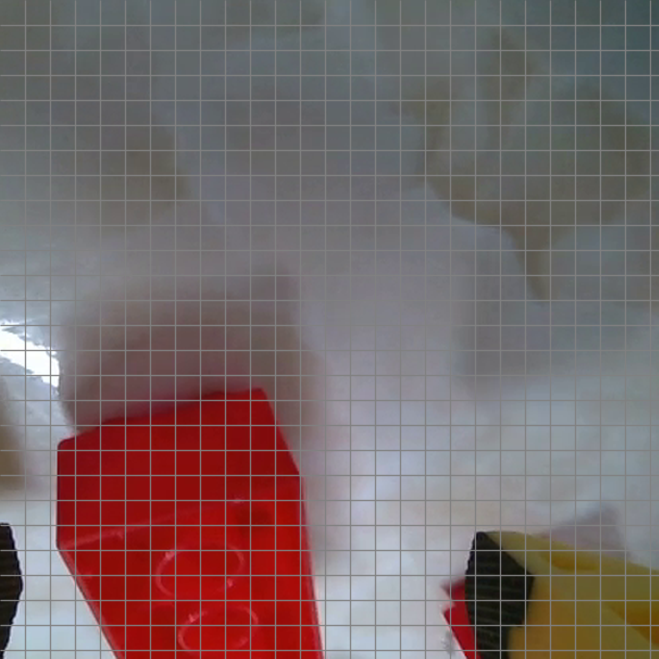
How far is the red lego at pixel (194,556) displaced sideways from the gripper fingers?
Roughly 7 mm left.

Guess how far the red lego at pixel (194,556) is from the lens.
I'd estimate 86 mm.

